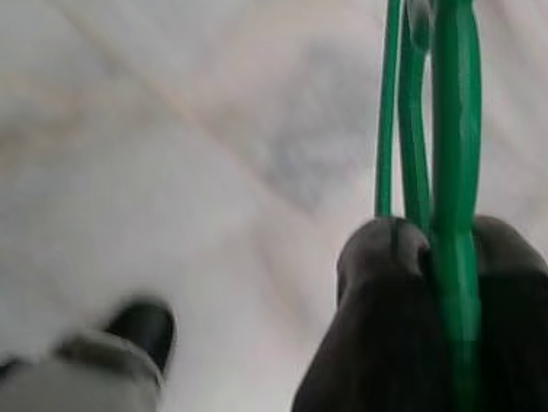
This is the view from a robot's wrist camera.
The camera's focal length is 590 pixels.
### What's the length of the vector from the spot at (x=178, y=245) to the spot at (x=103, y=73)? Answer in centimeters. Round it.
20 cm

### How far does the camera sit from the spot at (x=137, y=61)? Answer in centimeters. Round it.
66 cm

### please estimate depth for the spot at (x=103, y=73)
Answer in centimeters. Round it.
66 cm

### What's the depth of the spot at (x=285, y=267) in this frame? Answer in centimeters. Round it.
65 cm

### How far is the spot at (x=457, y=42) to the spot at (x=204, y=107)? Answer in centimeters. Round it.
61 cm

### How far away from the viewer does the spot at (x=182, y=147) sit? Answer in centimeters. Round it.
65 cm

